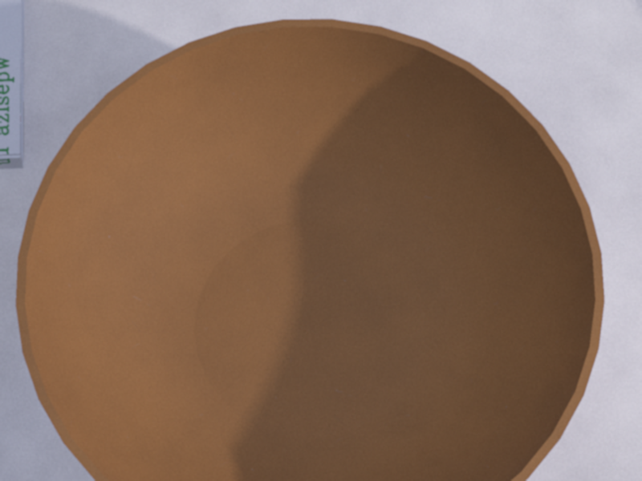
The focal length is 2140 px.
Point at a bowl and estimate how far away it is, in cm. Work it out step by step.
Position in the image: (310, 268)
Edge pixels: (19, 250), (600, 250)
Apparent span = 600 − 19 = 581 px
Real span ≈ 18.6 cm
Distance = focal length × real span ÷ apparent span = 2140 × 18.6 ÷ 581 = 68.5 cm
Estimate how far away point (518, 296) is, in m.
0.713
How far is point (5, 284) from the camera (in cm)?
73.2
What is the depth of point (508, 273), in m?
0.717
